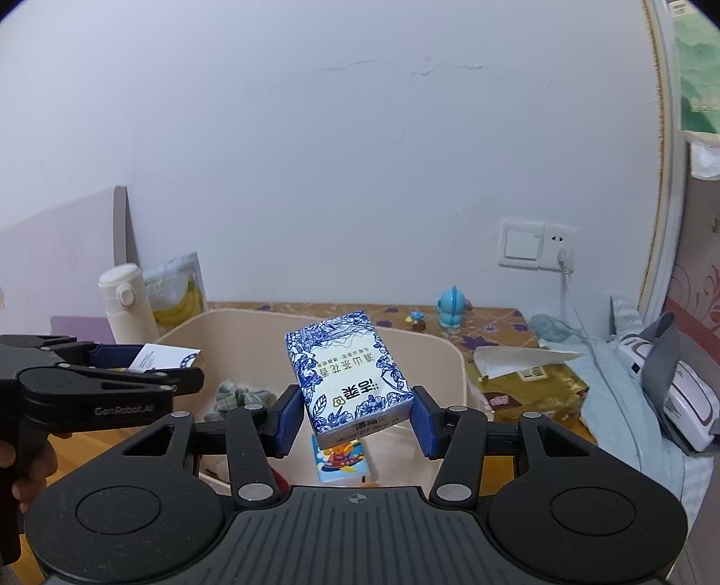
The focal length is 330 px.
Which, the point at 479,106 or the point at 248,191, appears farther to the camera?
the point at 248,191

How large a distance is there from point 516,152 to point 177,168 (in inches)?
25.30

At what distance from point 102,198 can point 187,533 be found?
790 millimetres

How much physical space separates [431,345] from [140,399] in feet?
0.799

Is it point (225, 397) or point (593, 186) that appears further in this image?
point (593, 186)

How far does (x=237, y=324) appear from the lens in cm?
37.1

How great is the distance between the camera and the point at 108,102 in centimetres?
48.4

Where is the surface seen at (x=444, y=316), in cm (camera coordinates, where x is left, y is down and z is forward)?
(-14.7, -0.2, 55.0)

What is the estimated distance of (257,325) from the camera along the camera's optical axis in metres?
0.365

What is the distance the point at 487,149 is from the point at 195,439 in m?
0.592

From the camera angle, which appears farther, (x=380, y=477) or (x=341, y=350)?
(x=380, y=477)

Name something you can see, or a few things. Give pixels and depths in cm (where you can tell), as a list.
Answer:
- blue-and-white floral tissue pack (349, 376): 13.2 cm
- gold tissue box (531, 383): 31.0 cm
- cable (566, 261)
- blue figurine (452, 308): 53.4 cm
- small colourful pack (344, 459): 29.0 cm
- bin (452, 360): 28.6 cm

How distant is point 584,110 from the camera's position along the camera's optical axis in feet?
1.400

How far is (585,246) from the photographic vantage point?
547mm

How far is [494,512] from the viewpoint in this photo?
1.98 inches

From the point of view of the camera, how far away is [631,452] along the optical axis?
286mm

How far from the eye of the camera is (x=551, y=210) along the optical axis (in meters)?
0.529

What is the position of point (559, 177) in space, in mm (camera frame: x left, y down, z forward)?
(-373, -256, 498)
